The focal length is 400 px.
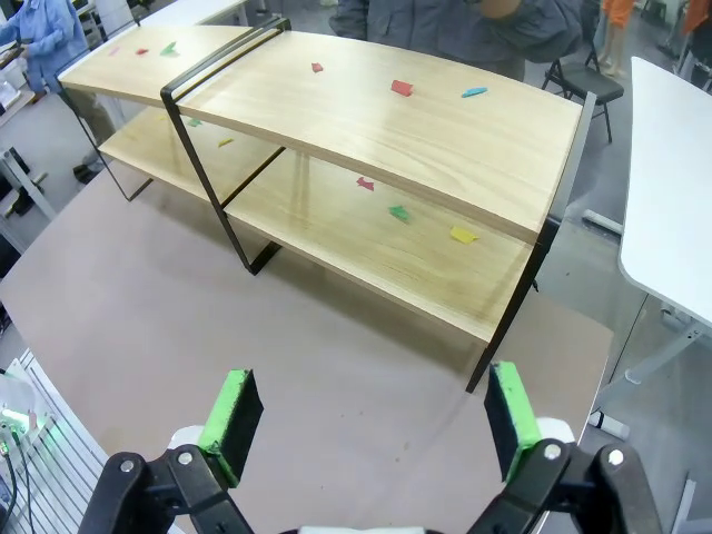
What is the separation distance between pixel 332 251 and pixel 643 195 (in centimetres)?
69.6

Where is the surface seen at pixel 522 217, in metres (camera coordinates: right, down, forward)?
(0.117, -0.040, 0.265)

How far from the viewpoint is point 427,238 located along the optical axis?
1.581 feet

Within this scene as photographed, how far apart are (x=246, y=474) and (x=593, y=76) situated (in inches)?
95.10

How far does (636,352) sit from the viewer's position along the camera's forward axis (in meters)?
1.209

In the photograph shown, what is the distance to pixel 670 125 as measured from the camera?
84.0cm

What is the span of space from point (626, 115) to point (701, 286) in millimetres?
2149

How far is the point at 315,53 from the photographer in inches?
16.65

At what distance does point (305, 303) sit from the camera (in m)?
0.631

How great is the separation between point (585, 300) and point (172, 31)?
152.3 centimetres

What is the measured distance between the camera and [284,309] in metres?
0.628

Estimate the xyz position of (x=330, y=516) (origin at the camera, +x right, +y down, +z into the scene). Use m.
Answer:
(-0.033, 0.312, 0.452)

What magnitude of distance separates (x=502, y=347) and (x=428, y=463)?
200 millimetres

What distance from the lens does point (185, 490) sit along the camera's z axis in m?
0.078

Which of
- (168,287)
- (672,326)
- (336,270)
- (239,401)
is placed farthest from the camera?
(672,326)

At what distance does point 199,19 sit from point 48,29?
3.111ft

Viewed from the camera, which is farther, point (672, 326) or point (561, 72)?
point (561, 72)

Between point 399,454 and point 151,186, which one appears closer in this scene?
point 399,454

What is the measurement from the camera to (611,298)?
1.351 meters

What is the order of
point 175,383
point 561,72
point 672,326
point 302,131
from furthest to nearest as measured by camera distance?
1. point 561,72
2. point 672,326
3. point 175,383
4. point 302,131

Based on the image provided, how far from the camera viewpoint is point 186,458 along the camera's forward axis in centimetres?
8.7

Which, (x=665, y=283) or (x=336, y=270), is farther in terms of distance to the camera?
(x=665, y=283)

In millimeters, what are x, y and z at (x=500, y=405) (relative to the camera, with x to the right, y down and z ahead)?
(44, 40, 114)
